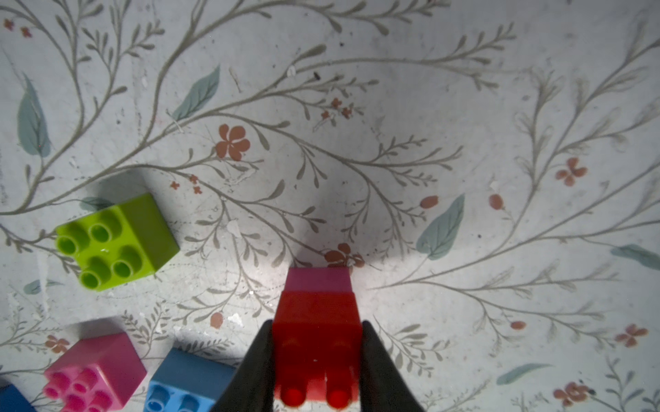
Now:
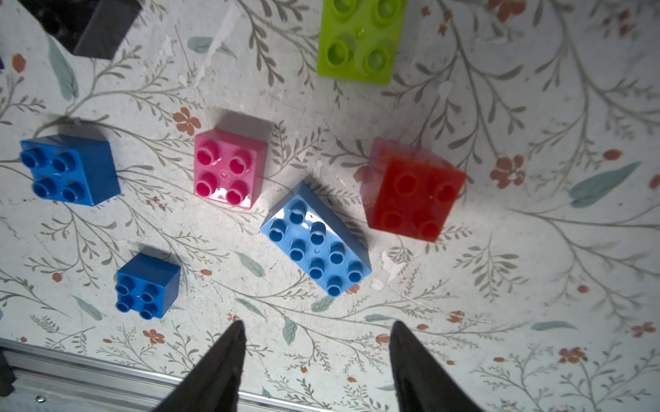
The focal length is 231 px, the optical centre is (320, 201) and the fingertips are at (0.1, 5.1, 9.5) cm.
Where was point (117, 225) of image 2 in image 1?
out of view
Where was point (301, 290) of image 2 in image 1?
out of view
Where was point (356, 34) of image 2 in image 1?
[104, 253]
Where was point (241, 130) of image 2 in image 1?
[100, 331]
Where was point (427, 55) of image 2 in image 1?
[200, 212]
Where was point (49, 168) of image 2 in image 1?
out of view
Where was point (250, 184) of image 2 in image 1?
[109, 392]
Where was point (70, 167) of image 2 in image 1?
out of view
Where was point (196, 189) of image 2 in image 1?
out of view
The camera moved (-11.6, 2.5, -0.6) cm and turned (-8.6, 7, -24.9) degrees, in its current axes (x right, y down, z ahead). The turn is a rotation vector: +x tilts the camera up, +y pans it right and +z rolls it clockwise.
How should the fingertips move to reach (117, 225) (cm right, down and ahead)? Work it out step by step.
Match in image 1: out of view, so can't triangulate
Depth by eye ≈ 16.0 cm
Right of the camera = (x − centre x) × depth / focal length = (117 − 320) × 16.0 / 231 = -14.1 cm
Down from the camera = (y − centre y) × depth / focal length = (225 − 201) × 16.0 / 231 = 1.7 cm
Offset = (right, down, depth) − fingertips = (-14.1, 1.7, 16.0) − (0.1, 5.1, 9.5) = (-14.2, -3.4, 6.5) cm
Would closing now pinch that exact spot? no
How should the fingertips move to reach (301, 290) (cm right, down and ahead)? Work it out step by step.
Match in image 1: out of view, so can't triangulate
Depth by eye ≈ 17.2 cm
Right of the camera ≈ -1.4 cm
Down from the camera ≈ 6.2 cm
Offset = (right, down, depth) − fingertips = (-1.4, 6.2, 17.2) − (0.1, 5.1, 9.5) = (-1.5, 1.1, 7.7) cm
Would closing now pinch that exact spot? no
